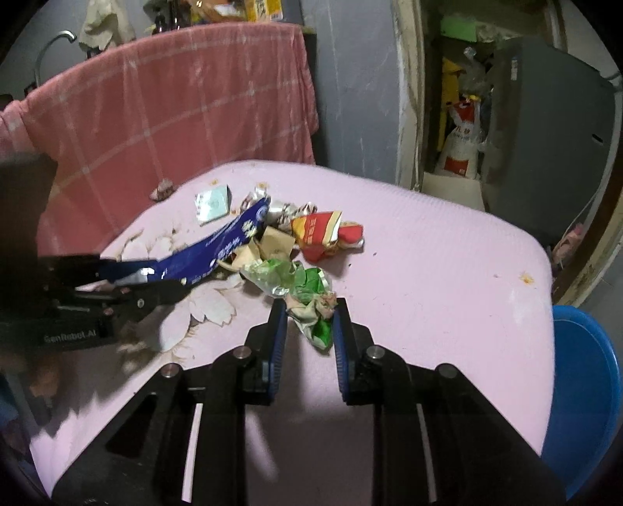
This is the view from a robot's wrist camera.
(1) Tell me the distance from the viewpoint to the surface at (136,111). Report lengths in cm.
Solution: Around 21.8cm.
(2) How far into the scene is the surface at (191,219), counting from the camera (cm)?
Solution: Maybe 23.5cm.
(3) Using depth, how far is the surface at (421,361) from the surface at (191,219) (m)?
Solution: Straight line: 0.243m.
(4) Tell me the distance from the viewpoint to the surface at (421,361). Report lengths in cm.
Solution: About 10.6cm from the camera.
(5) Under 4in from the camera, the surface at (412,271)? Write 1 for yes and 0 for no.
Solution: 0
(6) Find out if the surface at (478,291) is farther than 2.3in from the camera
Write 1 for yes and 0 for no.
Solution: 1
